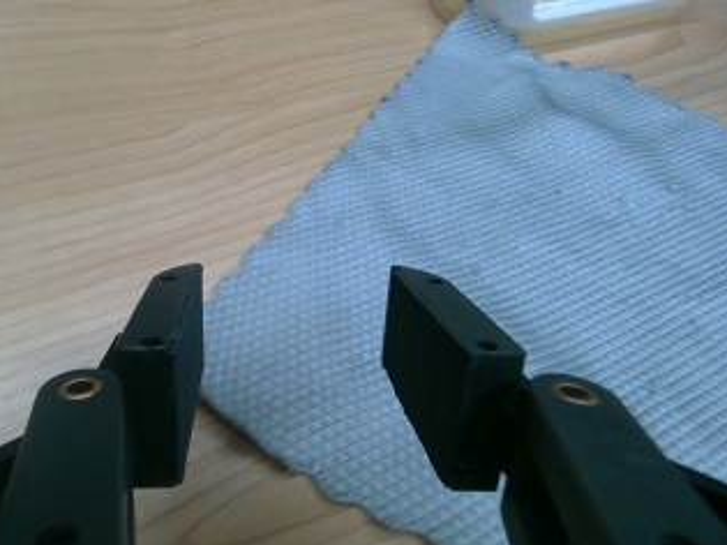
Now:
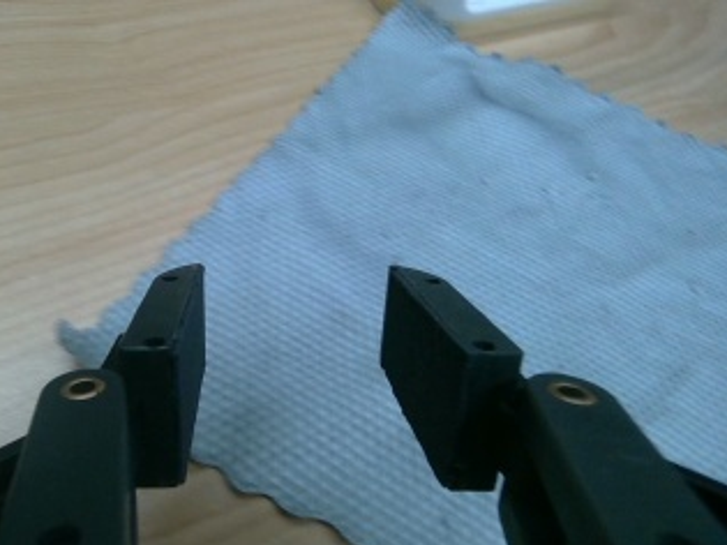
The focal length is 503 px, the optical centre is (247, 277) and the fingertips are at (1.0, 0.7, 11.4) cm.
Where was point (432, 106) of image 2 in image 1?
[500, 115]
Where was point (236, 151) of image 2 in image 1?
[308, 158]
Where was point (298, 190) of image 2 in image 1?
[372, 198]
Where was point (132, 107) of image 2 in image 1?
[204, 113]
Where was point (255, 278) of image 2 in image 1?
[334, 285]
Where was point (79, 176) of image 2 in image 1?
[156, 181]
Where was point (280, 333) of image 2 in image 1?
[361, 341]
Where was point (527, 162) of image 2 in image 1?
[601, 172]
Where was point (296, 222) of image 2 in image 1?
[372, 230]
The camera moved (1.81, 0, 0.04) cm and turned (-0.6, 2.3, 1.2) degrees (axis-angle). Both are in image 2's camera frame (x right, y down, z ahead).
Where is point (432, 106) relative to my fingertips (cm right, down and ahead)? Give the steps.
In image 1: (500, 115)
Lens distortion: small
Corrected for the turn = (500, 115) rotated by (0.6, -2.3, -1.2) degrees = (473, 107)
Disparity in x = 473 - 432 = 41 px
Pixels from centre = 473 - 247 = 226 px
Depth = (focal length * move right - pixels from centre * move ahead) / disparity = (503 * 1.81 - 226 * 0.04) / 41 = (910.43 - 9.04) / 41 = 901.39 / 41 = 22.0 cm
Right of the camera = (x - centre x) * depth / focal length = (432 - 247) * 22.0 / 503 = 8.1 cm
Down from the camera = (y - centre y) * depth / focal length = (106 - 277) * 22.0 / 503 = -7.5 cm
Offset = (right, down, depth) - fingertips = (8.1, -7.5, 22.0) - (1.0, 0.7, 11.4) = (7.1, -8.2, 10.6) cm
Would closing now pinch that exact spot? no
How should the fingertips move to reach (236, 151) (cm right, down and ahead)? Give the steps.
In image 1: (308, 158)
Lens distortion: small
Corrected for the turn = (308, 158) rotated by (0.6, -2.3, -1.2) degrees = (285, 152)
Disparity in x = 285 - 236 = 49 px
Pixels from centre = 285 - 247 = 38 px
Depth = (focal length * move right - pixels from centre * move ahead) / disparity = (503 * 1.81 - 38 * 0.04) / 49 = (910.43 - 1.52) / 49 = 908.91 / 49 = 18.5 cm
Right of the camera = (x - centre x) * depth / focal length = (236 - 247) * 18.5 / 503 = -0.4 cm
Down from the camera = (y - centre y) * depth / focal length = (151 - 277) * 18.5 / 503 = -4.6 cm
Offset = (right, down, depth) - fingertips = (-0.4, -4.6, 18.5) - (1.0, 0.7, 11.4) = (-1.4, -5.3, 7.1) cm
Would closing now pinch that exact spot? no
